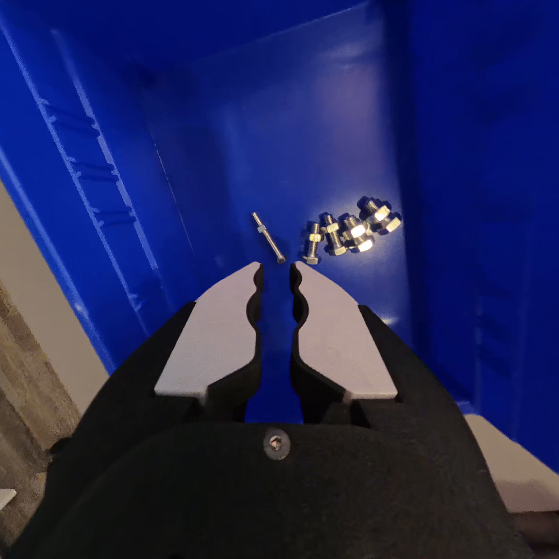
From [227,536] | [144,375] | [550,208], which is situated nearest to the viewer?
[227,536]

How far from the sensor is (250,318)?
0.307 ft

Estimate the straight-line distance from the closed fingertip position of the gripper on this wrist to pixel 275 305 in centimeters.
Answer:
7.1

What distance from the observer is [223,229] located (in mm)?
190

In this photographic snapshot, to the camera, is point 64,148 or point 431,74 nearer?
point 64,148

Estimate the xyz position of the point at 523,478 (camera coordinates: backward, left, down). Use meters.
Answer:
(-0.260, -0.271, 0.221)

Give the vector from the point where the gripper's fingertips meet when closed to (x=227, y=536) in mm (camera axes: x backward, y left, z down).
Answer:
(106, 8, 50)

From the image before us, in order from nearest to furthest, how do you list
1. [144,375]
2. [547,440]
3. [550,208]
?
[144,375] < [550,208] < [547,440]

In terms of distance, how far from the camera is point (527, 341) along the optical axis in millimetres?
122

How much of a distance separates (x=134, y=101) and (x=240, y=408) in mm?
222

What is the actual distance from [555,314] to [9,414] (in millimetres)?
2122

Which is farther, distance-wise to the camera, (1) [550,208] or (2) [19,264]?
(2) [19,264]

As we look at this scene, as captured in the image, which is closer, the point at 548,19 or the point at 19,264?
the point at 548,19

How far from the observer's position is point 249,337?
0.261ft

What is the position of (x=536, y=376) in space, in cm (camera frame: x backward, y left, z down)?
(-12.2, -13.3, 5.0)

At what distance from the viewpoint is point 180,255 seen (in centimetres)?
18.0

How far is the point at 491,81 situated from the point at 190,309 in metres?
0.168

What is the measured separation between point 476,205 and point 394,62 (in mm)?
107

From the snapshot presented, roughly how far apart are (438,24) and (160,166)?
0.189 meters

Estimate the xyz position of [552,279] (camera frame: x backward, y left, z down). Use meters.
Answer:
(-0.104, -0.121, 0.000)

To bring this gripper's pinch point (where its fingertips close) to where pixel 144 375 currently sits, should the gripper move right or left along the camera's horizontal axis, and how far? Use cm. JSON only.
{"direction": "left", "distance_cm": 3.7}

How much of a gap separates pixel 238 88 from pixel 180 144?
5.6 centimetres

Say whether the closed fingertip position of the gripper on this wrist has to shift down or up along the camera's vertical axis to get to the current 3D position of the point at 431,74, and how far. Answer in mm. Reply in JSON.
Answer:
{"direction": "up", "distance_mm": 112}

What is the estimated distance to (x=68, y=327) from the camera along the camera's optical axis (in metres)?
0.227

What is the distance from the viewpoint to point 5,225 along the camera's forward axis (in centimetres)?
19.9

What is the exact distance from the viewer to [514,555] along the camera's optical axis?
3.9cm

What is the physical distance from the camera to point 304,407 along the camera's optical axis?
0.204 metres
